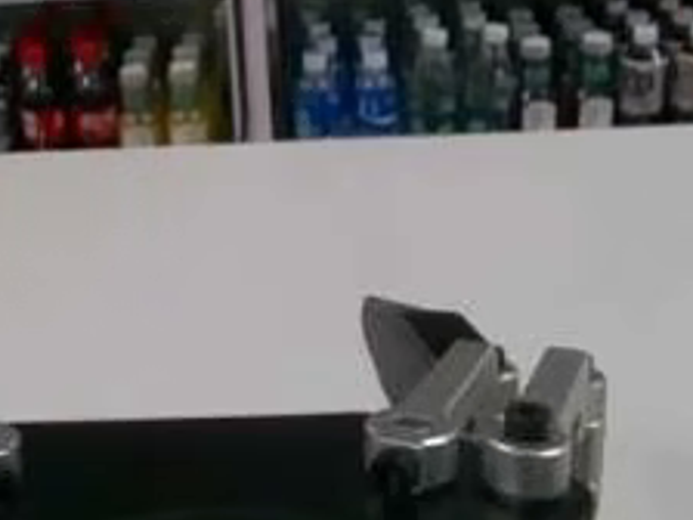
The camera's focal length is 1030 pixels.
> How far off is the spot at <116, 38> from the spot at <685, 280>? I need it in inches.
45.7 inches
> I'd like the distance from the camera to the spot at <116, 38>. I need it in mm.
1458 millimeters
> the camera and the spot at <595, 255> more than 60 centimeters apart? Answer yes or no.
no
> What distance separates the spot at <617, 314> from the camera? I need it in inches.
16.9 inches
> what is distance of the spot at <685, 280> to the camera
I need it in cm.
45.3 centimeters
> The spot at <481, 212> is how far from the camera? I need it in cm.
50.6 centimeters
